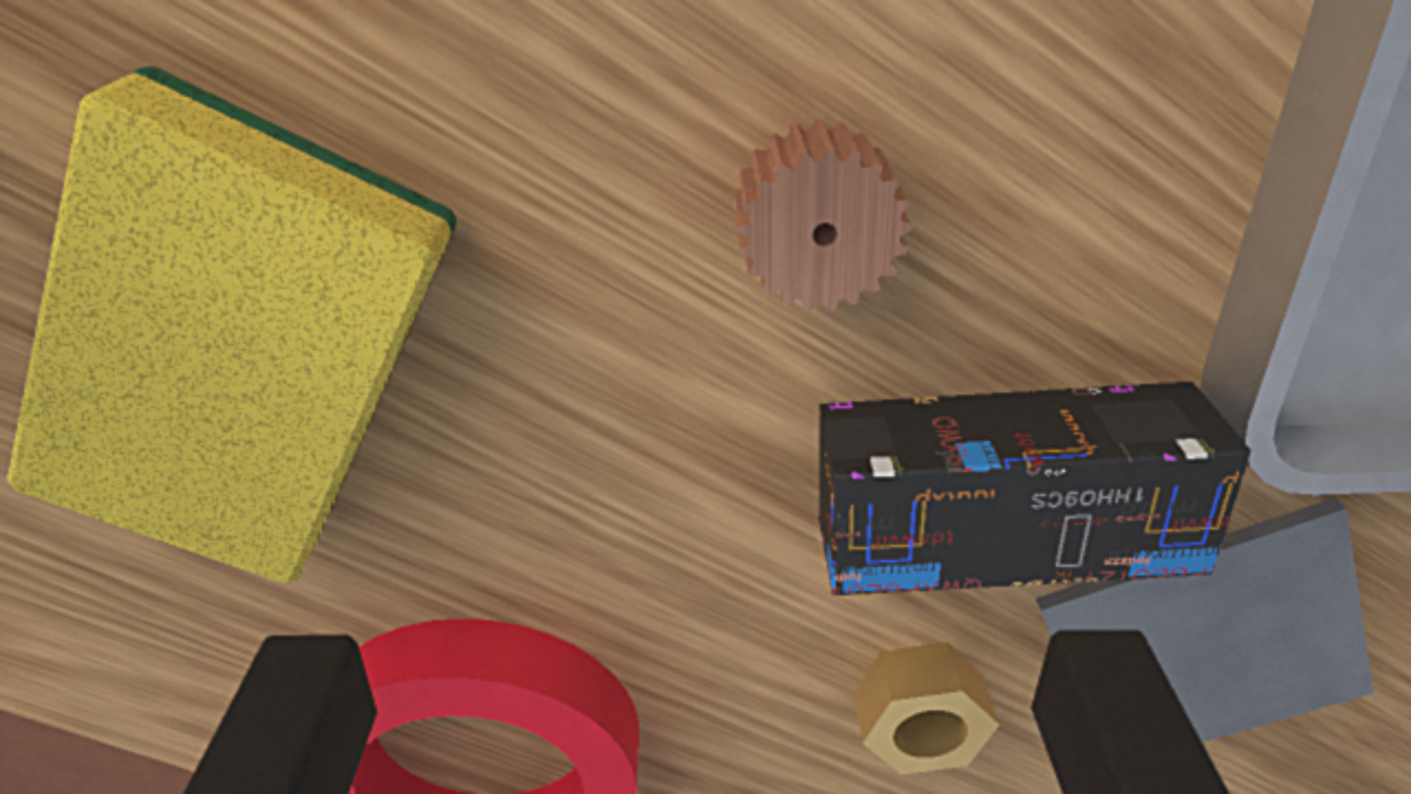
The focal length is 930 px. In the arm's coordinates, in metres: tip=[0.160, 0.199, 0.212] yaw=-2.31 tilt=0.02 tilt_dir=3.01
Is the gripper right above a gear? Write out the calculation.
Gear: at (810, 199)
Where the gripper would land: (696, 270)
Error right in the picture ≈ 0.025 m
Error up in the picture ≈ 0.027 m
Picture right, in the arm's axes = (cos(yaw), sin(yaw)) = (cos(-2.31), sin(-2.31)) = (-0.674, -0.739)
Picture up, in the arm's axes = (-sin(yaw), cos(yaw)) = (0.739, -0.674)
Move = error right × picture right + error up × picture up = 0.025 × (-0.674, -0.739) + 0.027 × (0.739, -0.674) = (0.003, -0.037) m
New position = tip + move = (0.160, 0.199) + (0.003, -0.037) = (0.163, 0.162) m
Length of the move = √(0.003² + (-0.037)²) = 0.037 m
Lined up (within 0.02 m)? 0.037 ≥ 0.02, so no
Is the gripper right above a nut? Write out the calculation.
Nut: at (918, 689)
Where the gripper would land: (696, 270)
Error right in the picture ≈ 0.069 m
Error up in the picture ≈ -0.138 m
Picture right, in the arm's axes = (cos(yaw), sin(yaw)) = (cos(-2.31), sin(-2.31)) = (-0.674, -0.739)
Picture up, in the arm's axes = (-sin(yaw), cos(yaw)) = (0.739, -0.674)
Move = error right × picture right + error up × picture up = 0.069 × (-0.674, -0.739) + (-0.138) × (0.739, -0.674) = (-0.148, 0.042) m
New position = tip + move = (0.160, 0.199) + (-0.148, 0.042) = (0.012, 0.241) m
Length of the move = √((-0.148)² + 0.042²) = 0.154 m
Lined up (within 0.02 m)? 0.154 ≥ 0.02, so no
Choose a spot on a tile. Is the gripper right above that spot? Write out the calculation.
Tile: at (1246, 623)
Where the gripper would land: (696, 270)
Error right in the picture ≈ 0.176 m
Error up in the picture ≈ -0.124 m
Picture right, in the arm's axes = (cos(yaw), sin(yaw)) = (cos(-2.31), sin(-2.31)) = (-0.674, -0.739)
Picture up, in the arm's axes = (-sin(yaw), cos(yaw)) = (0.739, -0.674)
Move = error right × picture right + error up × picture up = 0.176 × (-0.674, -0.739) + (-0.124) × (0.739, -0.674) = (-0.210, -0.046) m
New position = tip + move = (0.160, 0.199) + (-0.210, -0.046) = (-0.050, 0.153) m
Length of the move = √((-0.210)² + (-0.046)²) = 0.215 m
Lined up (within 0.02 m)? 0.215 ≥ 0.02, so no
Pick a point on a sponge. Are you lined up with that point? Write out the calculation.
Sponge: at (214, 323)
Where the gripper would land: (696, 270)
Error right in the picture ≈ -0.109 m
Error up in the picture ≈ 0.001 m
Picture right, in the arm's axes = (cos(yaw), sin(yaw)) = (cos(-2.31), sin(-2.31)) = (-0.674, -0.739)
Picture up, in the arm's axes = (-sin(yaw), cos(yaw)) = (0.739, -0.674)
Move = error right × picture right + error up × picture up = -0.109 × (-0.674, -0.739) + 0.001 × (0.739, -0.674) = (0.074, 0.080) m
New position = tip + move = (0.160, 0.199) + (0.074, 0.080) = (0.234, 0.279) m
Length of the move = √(0.074² + 0.080²) = 0.109 m
Lined up (within 0.02 m)? 0.109 ≥ 0.02, so no
